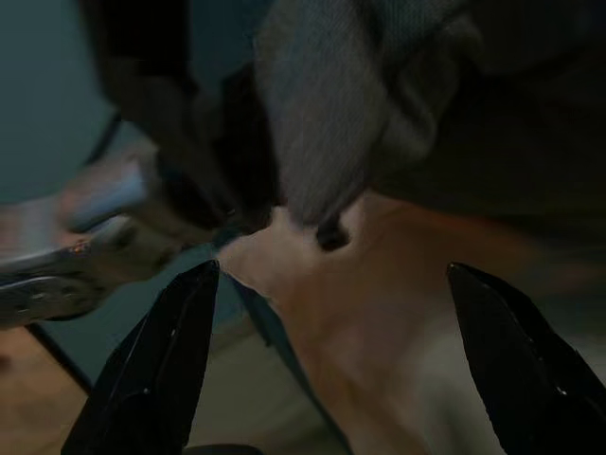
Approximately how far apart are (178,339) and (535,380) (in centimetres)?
6.9

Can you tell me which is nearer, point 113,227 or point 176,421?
point 176,421

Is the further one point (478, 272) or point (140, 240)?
point (140, 240)

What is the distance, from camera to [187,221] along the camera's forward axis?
0.16m

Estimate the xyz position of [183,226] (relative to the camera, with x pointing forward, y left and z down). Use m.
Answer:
(0.165, 0.051, 0.002)

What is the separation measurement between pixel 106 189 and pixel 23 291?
0.07 m

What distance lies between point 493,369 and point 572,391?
0.073 ft

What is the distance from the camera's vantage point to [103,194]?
156 mm

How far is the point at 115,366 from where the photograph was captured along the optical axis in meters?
0.07

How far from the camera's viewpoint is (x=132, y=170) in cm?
15.3

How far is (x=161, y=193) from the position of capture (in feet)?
0.50

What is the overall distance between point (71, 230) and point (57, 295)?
0.04m

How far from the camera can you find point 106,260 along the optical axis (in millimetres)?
171

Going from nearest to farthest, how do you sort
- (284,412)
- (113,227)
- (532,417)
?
1. (532,417)
2. (113,227)
3. (284,412)

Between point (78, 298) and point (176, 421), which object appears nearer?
point (176, 421)

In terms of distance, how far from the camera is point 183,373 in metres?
0.08

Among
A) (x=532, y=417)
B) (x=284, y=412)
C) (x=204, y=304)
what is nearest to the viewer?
(x=532, y=417)

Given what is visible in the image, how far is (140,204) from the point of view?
0.15 metres

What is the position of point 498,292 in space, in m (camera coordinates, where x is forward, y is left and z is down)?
(0.090, -0.046, 0.016)

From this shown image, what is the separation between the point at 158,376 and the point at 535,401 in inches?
2.73

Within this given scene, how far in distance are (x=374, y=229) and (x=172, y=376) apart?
0.25 meters

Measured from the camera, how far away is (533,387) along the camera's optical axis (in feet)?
0.24

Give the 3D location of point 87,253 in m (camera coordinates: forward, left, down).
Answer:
(0.167, 0.093, 0.014)
